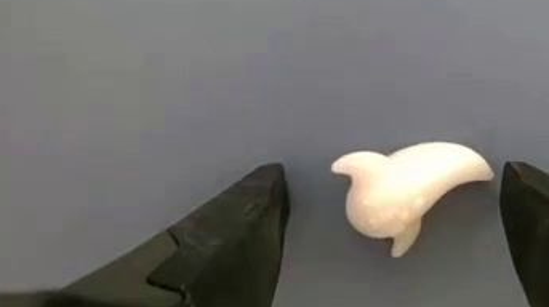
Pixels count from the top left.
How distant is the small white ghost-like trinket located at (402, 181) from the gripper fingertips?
0.5 inches
